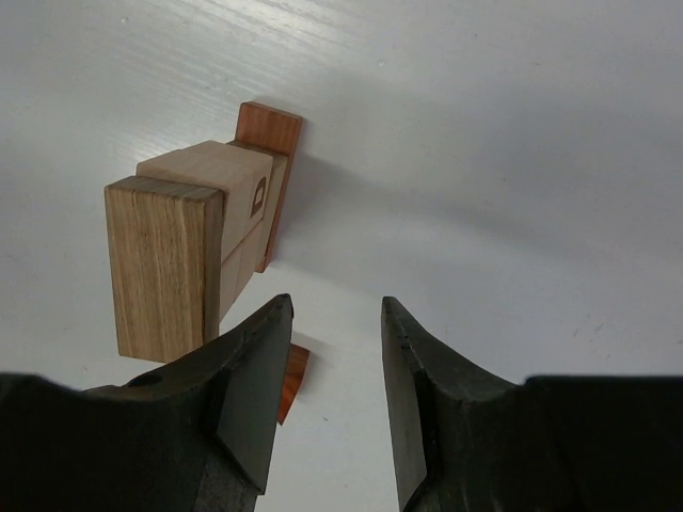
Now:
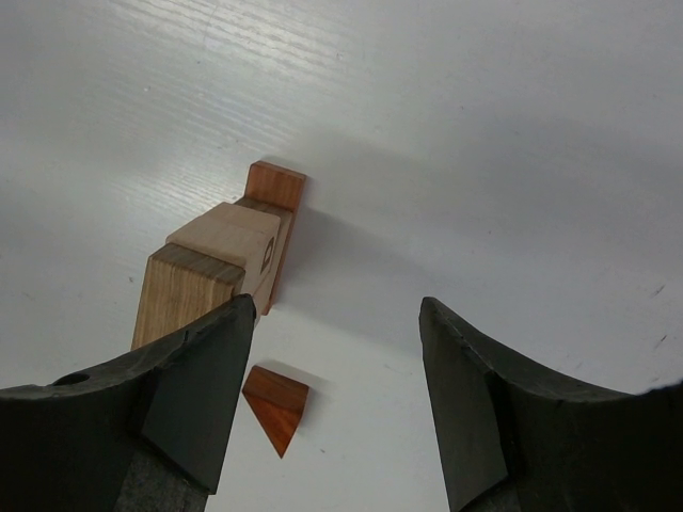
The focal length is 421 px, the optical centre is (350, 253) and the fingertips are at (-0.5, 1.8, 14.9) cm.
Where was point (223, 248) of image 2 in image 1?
[203, 176]
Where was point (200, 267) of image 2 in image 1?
[166, 190]
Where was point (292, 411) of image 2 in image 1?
[291, 376]
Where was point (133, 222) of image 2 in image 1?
[115, 174]
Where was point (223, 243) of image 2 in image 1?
[203, 173]
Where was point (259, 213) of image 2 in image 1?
[250, 152]
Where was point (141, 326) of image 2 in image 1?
[117, 272]
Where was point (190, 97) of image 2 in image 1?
[172, 29]
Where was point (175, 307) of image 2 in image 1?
[147, 243]
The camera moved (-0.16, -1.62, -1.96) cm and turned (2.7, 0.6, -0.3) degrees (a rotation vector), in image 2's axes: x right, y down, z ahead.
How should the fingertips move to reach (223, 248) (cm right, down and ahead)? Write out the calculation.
In image 1: (203, 176)
Lens distortion: small
Corrected for the turn = (203, 176) rotated by (-2.7, -0.6, 0.3) degrees = (200, 195)
Disparity in y = 195 - 248 = -53 px
Pixels from centre = 195 - 253 = -58 px
Depth = (focal length × move down - pixels from centre × move ahead) / disparity = (421 × (-1.62) - (-58) × (-1.96)) / (-53) = (-682.02 - 113.68) / (-53) = -795.7 / (-53) = 15.0 cm
Right of the camera = (x - centre x) × depth / focal length = (223 - 350) × 15.0 / 421 = -4.5 cm
Down from the camera = (y - centre y) × depth / focal length = (248 - 253) × 15.0 / 421 = -0.2 cm
From the fingertips = (right, down, depth) - fingertips = (-4.5, -0.2, 15.0) - (-0.5, 1.8, 14.9) = (-4.0, -2.0, 0.1) cm
Would closing now pinch that exact spot? no
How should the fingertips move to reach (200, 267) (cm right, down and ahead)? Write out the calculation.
In image 1: (166, 190)
Lens distortion: small
Corrected for the turn = (166, 190) rotated by (-2.7, -0.6, 0.3) degrees = (162, 209)
Disparity in y = 209 - 267 = -58 px
Pixels from centre = 209 - 253 = -44 px
Depth = (focal length × move down - pixels from centre × move ahead) / disparity = (421 × (-1.62) - (-44) × (-1.96)) / (-58) = (-682.02 - 86.24) / (-58) = -768.26 / (-58) = 13.2 cm
Right of the camera = (x - centre x) × depth / focal length = (200 - 350) × 13.2 / 421 = -4.7 cm
Down from the camera = (y - centre y) × depth / focal length = (267 - 253) × 13.2 / 421 = 0.4 cm
From the fingertips = (right, down, depth) - fingertips = (-4.7, 0.4, 13.2) - (-0.5, 1.8, 14.9) = (-4.2, -1.4, -1.7) cm
Would closing now pinch that exact spot? no
